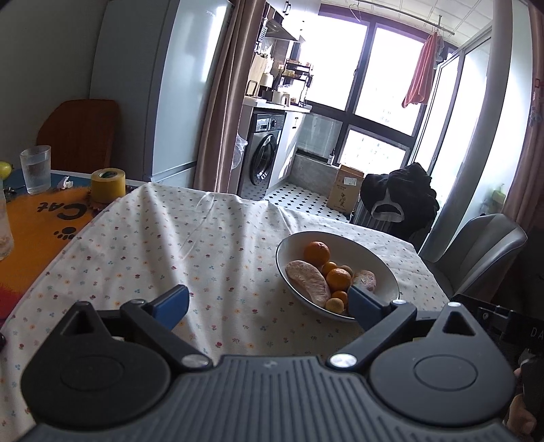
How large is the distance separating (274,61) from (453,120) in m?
1.98

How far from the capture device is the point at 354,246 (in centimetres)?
44.7

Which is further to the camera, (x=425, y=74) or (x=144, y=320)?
(x=425, y=74)

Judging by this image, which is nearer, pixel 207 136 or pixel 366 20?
pixel 207 136

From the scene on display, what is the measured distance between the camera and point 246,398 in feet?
0.15

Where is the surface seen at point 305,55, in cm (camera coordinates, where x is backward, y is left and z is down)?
(-241.5, -41.8, -198.3)

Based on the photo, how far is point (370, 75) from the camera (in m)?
2.22

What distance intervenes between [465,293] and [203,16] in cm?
157.2

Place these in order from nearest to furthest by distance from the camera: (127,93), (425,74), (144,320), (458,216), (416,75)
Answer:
1. (144,320)
2. (127,93)
3. (458,216)
4. (425,74)
5. (416,75)

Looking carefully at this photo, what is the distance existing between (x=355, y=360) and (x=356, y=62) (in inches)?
118.33

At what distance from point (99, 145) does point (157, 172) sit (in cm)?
28.9

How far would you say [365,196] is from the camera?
4.139 ft

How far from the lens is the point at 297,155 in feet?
9.29

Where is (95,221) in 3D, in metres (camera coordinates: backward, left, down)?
(-0.367, 0.304, -0.010)

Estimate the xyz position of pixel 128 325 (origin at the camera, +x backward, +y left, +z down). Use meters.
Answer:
(-0.079, 0.053, 0.037)

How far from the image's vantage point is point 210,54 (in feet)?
3.08

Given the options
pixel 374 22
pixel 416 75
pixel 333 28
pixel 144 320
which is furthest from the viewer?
pixel 333 28

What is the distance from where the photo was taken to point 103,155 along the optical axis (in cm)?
82.3

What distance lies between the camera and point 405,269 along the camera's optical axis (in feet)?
1.58

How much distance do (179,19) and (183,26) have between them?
4.0 centimetres

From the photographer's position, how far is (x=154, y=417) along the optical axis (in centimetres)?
3.7

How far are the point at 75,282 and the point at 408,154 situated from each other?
114.87 inches

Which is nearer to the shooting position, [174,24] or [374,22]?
[174,24]
